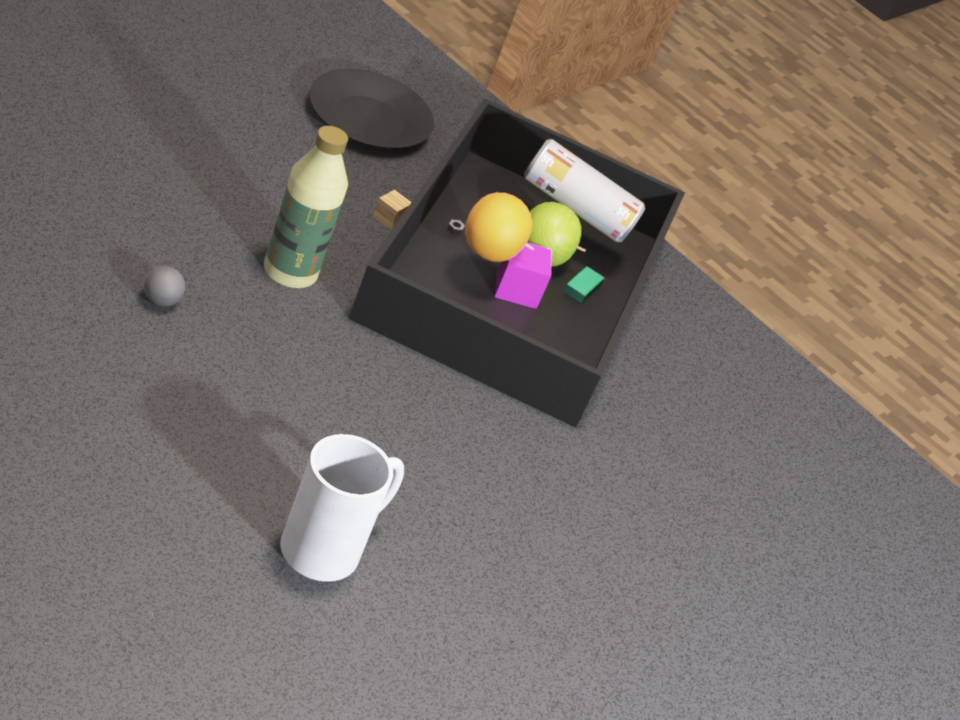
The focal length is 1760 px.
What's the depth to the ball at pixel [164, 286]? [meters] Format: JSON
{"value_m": 1.72}
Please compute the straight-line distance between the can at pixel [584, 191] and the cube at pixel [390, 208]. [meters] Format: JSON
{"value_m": 0.22}
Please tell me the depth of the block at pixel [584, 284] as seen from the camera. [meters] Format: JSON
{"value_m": 1.96}
